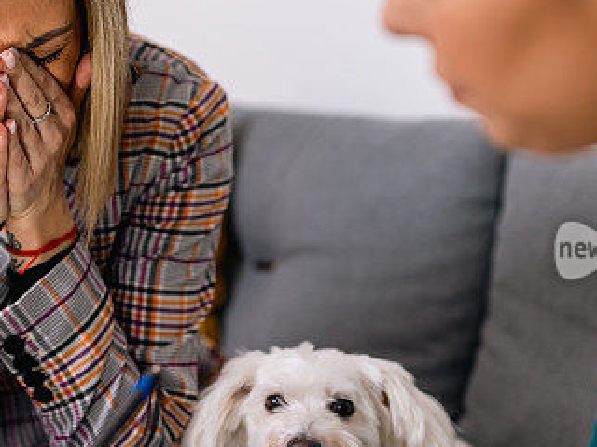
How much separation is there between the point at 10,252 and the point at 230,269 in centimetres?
73

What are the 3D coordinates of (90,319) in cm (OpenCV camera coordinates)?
(-20, 9, 113)

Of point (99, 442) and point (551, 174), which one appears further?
point (551, 174)

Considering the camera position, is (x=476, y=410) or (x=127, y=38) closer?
(x=127, y=38)

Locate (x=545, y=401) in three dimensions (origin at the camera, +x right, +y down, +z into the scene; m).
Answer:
(0.31, 0.22, 1.48)

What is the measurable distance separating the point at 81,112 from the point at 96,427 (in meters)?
0.32

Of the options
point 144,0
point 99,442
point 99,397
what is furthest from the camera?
point 144,0

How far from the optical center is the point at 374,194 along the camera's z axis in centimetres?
167

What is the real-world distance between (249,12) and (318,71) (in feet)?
0.77

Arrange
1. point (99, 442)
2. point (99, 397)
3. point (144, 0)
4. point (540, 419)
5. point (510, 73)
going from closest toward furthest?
point (510, 73) < point (99, 442) < point (99, 397) < point (540, 419) < point (144, 0)

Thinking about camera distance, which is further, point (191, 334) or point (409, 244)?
point (409, 244)

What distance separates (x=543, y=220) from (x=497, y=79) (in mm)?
1000

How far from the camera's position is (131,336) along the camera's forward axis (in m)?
1.26

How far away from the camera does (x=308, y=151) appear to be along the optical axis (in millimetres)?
1798

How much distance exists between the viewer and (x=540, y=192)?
1550 millimetres

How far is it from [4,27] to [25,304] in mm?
261

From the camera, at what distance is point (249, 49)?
8.00ft

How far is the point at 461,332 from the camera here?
63.4 inches

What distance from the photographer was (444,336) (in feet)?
5.26

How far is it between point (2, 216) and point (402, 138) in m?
0.78

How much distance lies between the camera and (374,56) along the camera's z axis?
2.18 m

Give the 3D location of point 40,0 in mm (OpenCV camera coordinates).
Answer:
(-238, -205, 1062)

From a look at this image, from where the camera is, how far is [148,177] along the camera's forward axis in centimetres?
125
